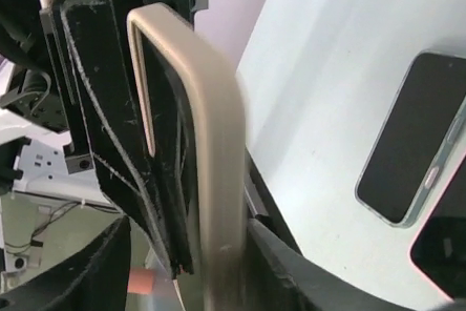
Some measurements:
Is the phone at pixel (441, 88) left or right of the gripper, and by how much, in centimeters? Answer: Right 20.9 centimeters.
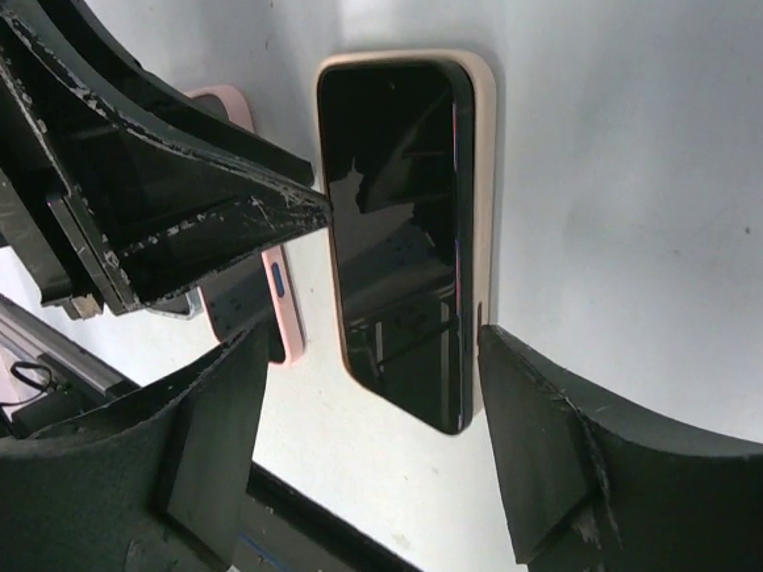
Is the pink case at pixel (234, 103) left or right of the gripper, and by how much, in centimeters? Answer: Left 6.5 centimeters.
